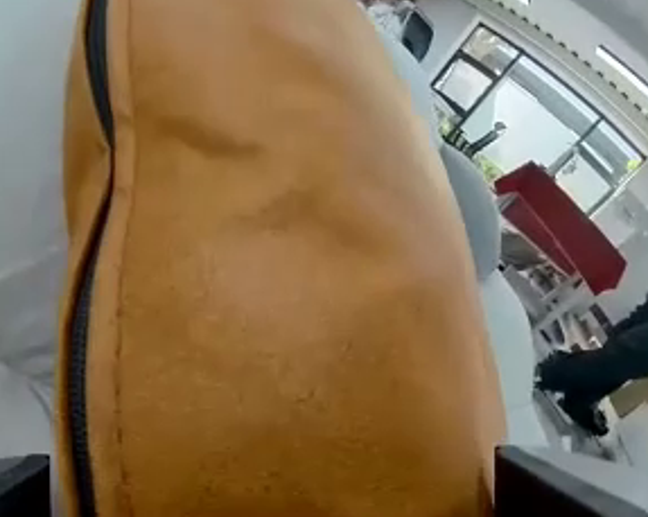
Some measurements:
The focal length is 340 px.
depth diff point (549,39) - point (486,303)	13 ft
closest to lens, point (441,46) or point (561,423)	Point (561,423)
point (561,423) to point (441,46) straight line	19 ft
depth to point (531,211)	6 ft
point (563,301)/point (506,91) farther from lens	Point (506,91)
